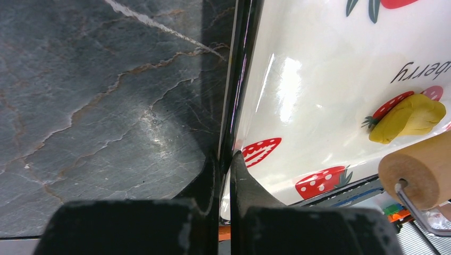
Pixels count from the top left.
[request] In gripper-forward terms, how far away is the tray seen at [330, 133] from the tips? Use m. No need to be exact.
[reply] 0.03 metres.
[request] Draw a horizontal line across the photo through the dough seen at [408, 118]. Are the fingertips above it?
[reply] No.
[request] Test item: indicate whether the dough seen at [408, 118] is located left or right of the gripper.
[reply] Right.
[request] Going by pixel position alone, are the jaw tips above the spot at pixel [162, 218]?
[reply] Yes.
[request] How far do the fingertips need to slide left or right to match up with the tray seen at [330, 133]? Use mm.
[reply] Right: 81 millimetres.
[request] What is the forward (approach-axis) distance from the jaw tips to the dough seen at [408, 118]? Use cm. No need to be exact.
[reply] 4 centimetres.
